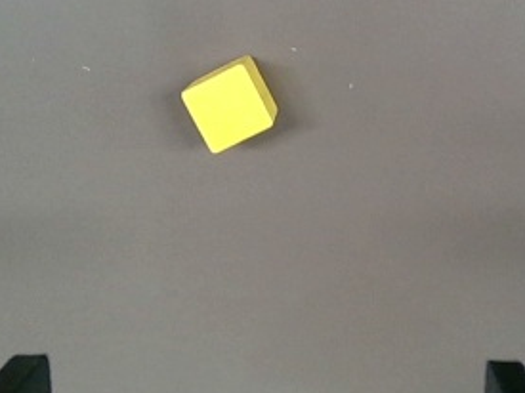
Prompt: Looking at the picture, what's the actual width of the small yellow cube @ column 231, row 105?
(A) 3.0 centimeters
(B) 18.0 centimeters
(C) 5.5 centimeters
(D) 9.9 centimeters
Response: (C)

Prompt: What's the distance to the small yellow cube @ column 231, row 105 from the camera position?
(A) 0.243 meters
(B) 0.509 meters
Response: (B)

